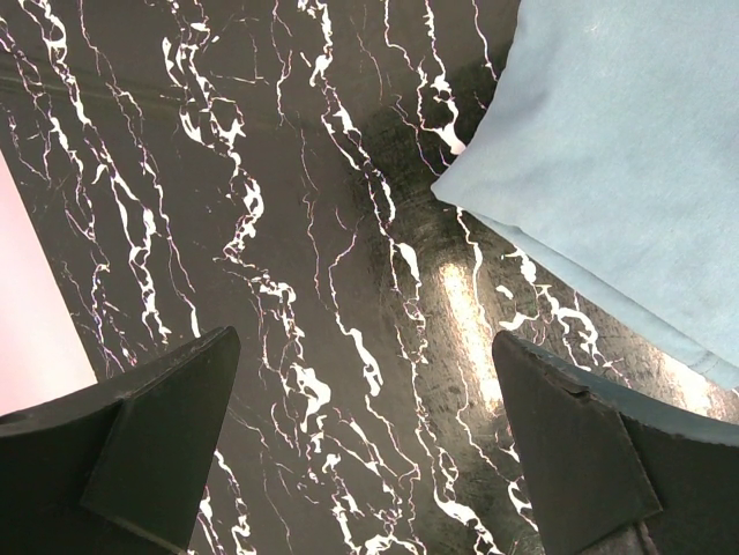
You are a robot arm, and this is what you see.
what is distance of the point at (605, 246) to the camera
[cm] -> 24.5
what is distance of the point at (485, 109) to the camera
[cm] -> 26.4
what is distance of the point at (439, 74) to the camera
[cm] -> 26.9
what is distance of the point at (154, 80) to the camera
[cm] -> 34.1
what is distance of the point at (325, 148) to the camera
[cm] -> 30.4
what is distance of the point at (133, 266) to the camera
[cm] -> 39.0
